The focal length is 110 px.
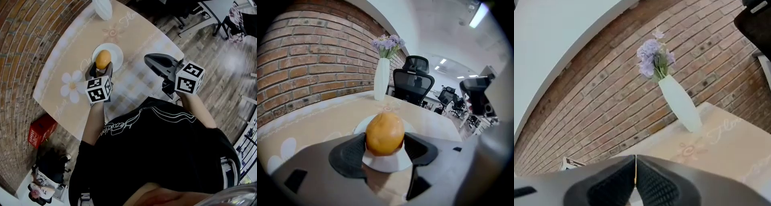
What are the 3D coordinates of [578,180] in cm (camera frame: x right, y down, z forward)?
(-3.8, 4.8, 5.5)

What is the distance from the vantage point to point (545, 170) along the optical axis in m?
1.029

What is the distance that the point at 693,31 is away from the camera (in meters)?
0.589

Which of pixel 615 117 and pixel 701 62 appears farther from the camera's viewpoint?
pixel 615 117

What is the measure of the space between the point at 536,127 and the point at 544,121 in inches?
7.35

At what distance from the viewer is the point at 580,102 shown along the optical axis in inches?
30.14

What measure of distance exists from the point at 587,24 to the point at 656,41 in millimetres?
504

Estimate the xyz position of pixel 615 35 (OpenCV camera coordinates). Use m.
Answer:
(-0.174, -0.437, 0.647)

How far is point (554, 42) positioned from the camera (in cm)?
55.8

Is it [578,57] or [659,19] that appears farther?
[578,57]

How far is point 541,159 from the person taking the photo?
3.253 ft

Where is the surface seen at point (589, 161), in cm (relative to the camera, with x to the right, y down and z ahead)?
(-45.6, 51.6, 86.3)

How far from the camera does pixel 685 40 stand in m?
0.607

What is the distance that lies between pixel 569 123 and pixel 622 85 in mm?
561

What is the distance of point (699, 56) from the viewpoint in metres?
0.615

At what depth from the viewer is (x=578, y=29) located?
52.8 centimetres

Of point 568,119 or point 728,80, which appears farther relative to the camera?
point 568,119

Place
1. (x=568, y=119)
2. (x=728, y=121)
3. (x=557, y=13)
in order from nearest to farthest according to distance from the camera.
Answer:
(x=728, y=121), (x=557, y=13), (x=568, y=119)

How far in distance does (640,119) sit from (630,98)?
152mm

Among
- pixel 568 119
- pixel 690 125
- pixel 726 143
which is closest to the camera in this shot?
pixel 726 143

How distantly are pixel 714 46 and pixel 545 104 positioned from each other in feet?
4.581

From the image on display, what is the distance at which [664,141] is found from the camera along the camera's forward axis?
17.69 inches

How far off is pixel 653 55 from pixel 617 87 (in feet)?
1.449
